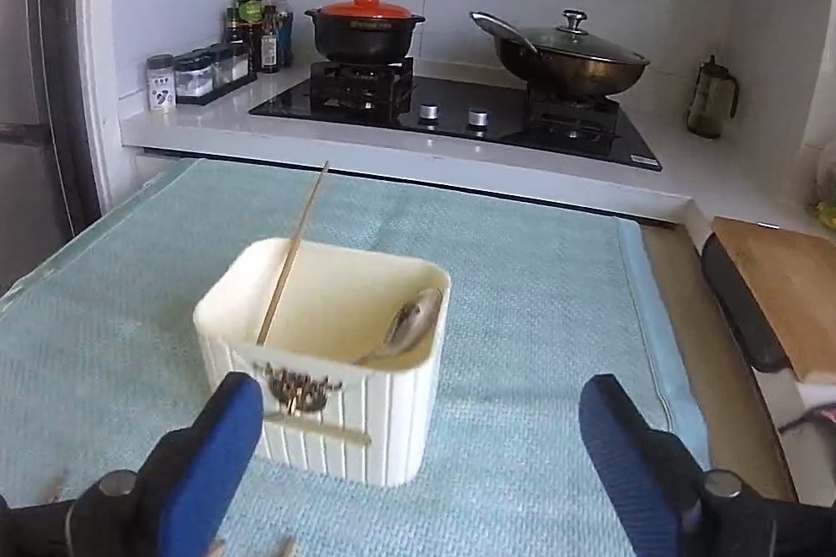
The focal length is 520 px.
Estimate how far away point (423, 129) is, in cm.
87.6
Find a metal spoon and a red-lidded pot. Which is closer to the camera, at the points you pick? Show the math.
Metal spoon: pixel (410, 325), depth ≈ 39.3 cm
Red-lidded pot: pixel (364, 29), depth ≈ 94.7 cm
Comparison: 39.3 < 94.7
Closer: metal spoon
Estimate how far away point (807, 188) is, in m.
0.74
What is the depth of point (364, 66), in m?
1.02
